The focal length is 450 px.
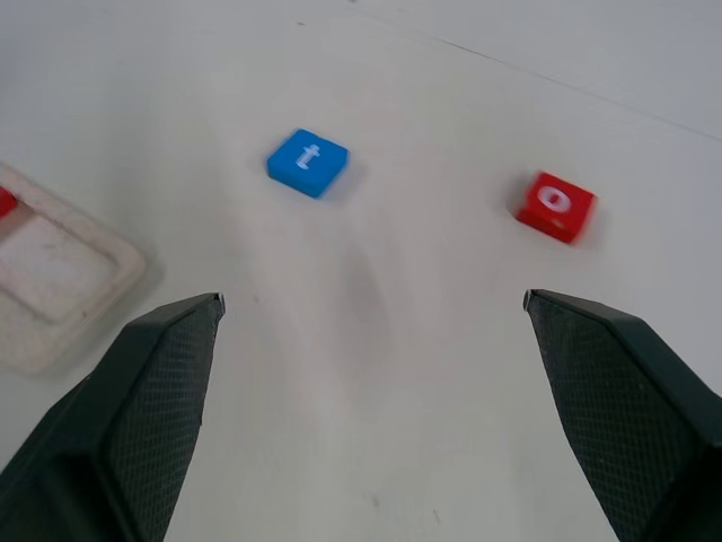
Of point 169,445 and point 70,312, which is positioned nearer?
point 169,445

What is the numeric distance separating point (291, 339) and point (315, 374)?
0.057 ft

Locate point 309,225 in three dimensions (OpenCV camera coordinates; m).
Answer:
(-0.020, -0.021, 0.207)

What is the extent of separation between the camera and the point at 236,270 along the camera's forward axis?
192 mm

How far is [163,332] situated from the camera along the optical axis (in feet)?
0.240

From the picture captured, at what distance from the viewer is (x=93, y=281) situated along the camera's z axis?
181 millimetres

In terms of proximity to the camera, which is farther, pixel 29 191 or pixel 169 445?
pixel 29 191

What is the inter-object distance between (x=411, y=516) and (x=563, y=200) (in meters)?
0.157

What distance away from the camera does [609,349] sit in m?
0.072

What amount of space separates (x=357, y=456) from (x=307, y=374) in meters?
0.035

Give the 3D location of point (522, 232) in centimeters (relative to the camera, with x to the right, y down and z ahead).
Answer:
(8.1, -1.8, 21.2)

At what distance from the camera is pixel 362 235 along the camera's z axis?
206mm

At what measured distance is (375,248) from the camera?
0.203m

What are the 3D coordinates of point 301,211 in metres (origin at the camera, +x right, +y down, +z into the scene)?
(-0.024, -0.027, 0.211)

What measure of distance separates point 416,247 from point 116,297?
129 mm

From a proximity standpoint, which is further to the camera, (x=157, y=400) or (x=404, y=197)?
(x=404, y=197)

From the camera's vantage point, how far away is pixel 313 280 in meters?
0.192

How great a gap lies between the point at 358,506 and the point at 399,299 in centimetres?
8.1

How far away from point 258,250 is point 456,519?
13.0 centimetres

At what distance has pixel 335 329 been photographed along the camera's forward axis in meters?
0.182

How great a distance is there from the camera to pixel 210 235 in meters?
0.200
